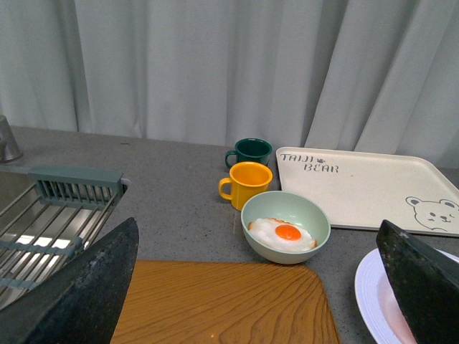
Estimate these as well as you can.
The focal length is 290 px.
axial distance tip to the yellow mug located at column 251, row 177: 38 cm
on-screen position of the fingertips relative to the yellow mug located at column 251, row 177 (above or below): below
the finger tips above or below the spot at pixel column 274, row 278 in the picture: above
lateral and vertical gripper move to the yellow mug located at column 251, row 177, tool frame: right: 3 cm and down: 20 cm
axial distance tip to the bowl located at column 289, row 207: 31 cm
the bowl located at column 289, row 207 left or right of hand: right
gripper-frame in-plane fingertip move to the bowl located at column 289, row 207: right: 9 cm and down: 22 cm
